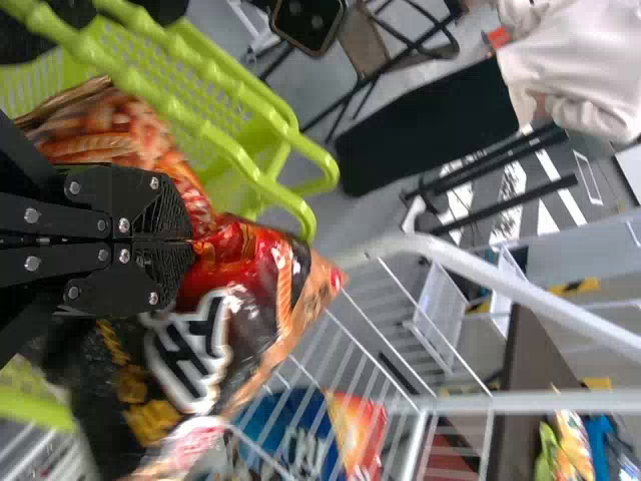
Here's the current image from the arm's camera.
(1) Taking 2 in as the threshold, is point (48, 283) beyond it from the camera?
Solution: yep
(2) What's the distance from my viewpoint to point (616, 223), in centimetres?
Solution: about 207 cm
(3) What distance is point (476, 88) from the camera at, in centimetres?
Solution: about 160 cm
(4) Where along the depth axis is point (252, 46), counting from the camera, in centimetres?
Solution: about 179 cm
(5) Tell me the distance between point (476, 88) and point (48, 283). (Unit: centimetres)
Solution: about 176 cm
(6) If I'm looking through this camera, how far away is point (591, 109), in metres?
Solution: about 1.31 m
